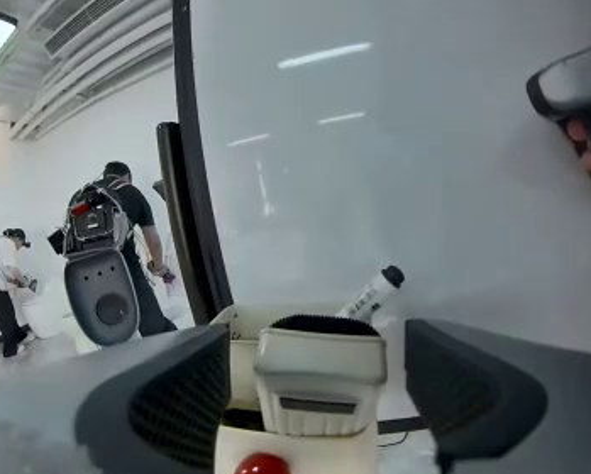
From the lens, the spot at (175, 9) is about 7 inches away.
The estimated depth of the spot at (310, 27) from the camera is 7 inches.
In this photo, of the spot at (508, 173) and the spot at (131, 33), the one closer to the camera is the spot at (508, 173).
The z-distance from the camera to the spot at (429, 231) is 8 inches.
The spot at (419, 104) is at a depth of 7 inches.
From the viewpoint of this photo, the spot at (293, 0) is 6 inches away.
